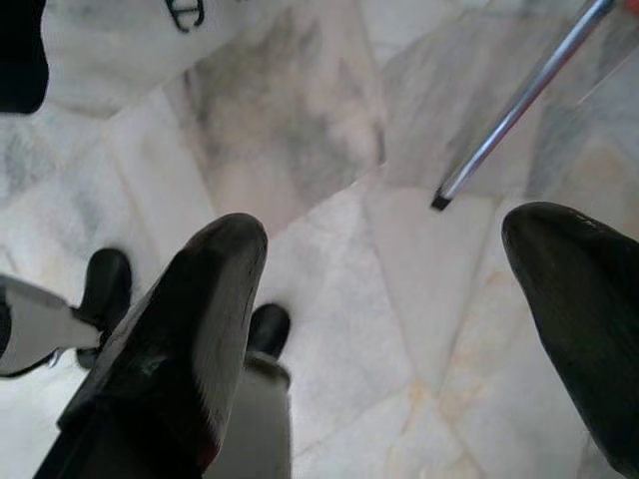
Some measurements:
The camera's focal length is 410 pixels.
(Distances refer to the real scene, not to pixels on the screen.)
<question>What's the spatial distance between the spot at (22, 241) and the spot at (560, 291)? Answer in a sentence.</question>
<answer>The actual distance between the spot at (22, 241) and the spot at (560, 291) is close to 0.706 metres.</answer>
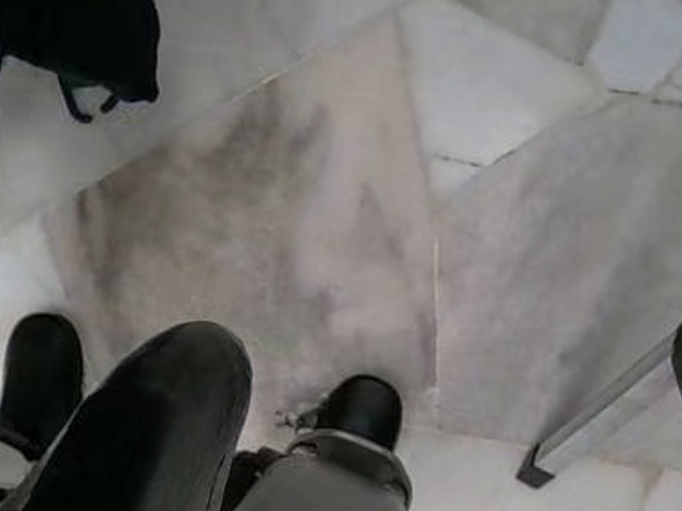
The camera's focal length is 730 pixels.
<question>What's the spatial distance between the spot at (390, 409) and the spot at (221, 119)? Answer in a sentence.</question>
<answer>The actual distance between the spot at (390, 409) and the spot at (221, 119) is close to 0.275 metres.</answer>
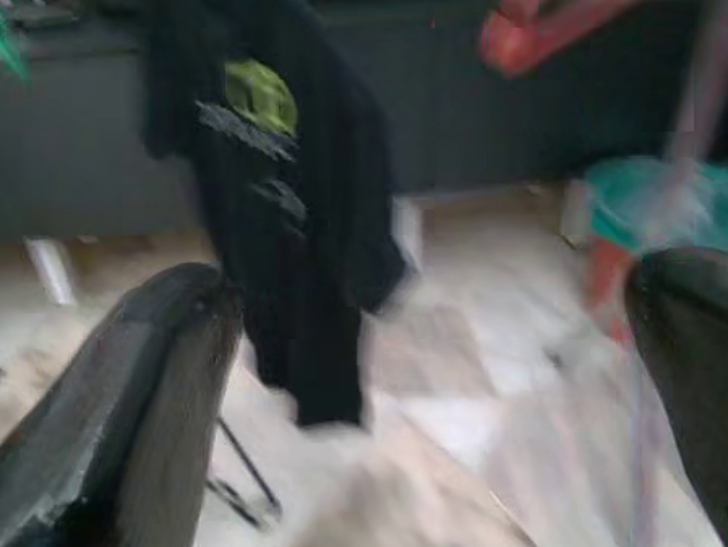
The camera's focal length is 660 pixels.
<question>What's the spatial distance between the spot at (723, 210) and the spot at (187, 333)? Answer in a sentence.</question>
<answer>The actual distance between the spot at (723, 210) and the spot at (187, 333) is close to 1.162 metres.</answer>
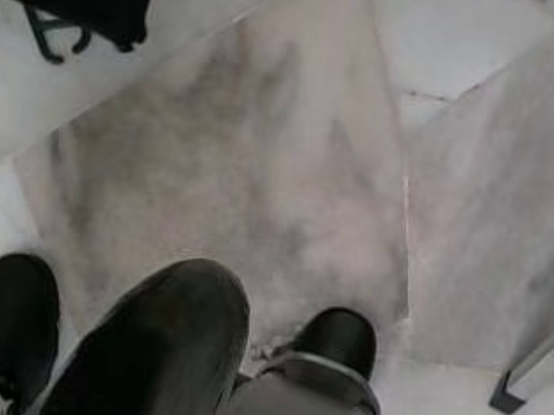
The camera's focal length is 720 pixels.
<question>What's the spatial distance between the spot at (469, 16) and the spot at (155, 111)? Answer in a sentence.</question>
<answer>The actual distance between the spot at (469, 16) and the spot at (155, 111) is close to 0.270 metres.</answer>
